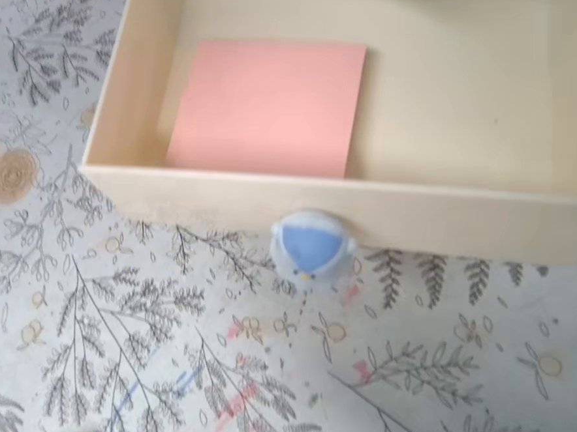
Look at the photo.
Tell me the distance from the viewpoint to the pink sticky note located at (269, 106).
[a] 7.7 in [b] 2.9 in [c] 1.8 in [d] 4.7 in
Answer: [a] 7.7 in
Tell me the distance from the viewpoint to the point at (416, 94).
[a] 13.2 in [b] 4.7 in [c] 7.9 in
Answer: [c] 7.9 in
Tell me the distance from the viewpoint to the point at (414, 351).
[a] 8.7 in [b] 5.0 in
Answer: [a] 8.7 in
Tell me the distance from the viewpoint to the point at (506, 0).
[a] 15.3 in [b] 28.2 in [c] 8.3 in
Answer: [c] 8.3 in
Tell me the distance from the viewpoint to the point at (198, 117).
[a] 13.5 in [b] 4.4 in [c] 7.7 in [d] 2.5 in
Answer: [c] 7.7 in
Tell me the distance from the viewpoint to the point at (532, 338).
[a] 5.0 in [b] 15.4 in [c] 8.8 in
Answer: [c] 8.8 in
